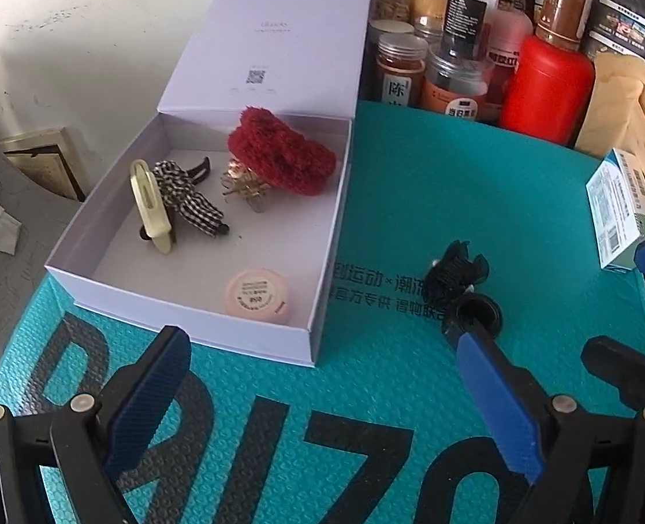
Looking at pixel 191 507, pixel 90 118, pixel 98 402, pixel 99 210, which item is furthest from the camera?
pixel 90 118

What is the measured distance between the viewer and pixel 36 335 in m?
0.255

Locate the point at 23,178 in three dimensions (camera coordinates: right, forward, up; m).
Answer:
(-0.732, 0.624, 0.179)

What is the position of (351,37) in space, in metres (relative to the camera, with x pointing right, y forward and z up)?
(0.034, 0.355, 0.259)

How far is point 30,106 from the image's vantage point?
585mm

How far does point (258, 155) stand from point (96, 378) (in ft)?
0.777

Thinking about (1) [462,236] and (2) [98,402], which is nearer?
(2) [98,402]

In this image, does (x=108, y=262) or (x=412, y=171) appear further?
(x=412, y=171)

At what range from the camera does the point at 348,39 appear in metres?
0.354

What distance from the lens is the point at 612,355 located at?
0.314 feet

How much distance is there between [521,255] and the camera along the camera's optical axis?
1.015ft

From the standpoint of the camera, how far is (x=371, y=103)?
40.0 centimetres

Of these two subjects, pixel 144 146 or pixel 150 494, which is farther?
pixel 144 146

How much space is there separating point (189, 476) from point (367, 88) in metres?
0.449

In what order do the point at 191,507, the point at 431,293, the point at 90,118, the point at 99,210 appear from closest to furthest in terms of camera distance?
the point at 191,507 < the point at 431,293 < the point at 99,210 < the point at 90,118

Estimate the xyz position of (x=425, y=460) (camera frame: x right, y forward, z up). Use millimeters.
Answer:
(70, 212, -139)

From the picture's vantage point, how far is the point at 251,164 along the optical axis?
29.8 cm

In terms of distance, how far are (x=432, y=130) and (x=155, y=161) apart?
0.327m

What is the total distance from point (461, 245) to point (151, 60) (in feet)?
2.027

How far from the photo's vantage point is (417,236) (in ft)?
1.063

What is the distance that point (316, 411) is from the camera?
0.772 feet

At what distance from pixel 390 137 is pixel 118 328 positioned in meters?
0.346

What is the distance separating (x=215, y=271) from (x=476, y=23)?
1.249ft
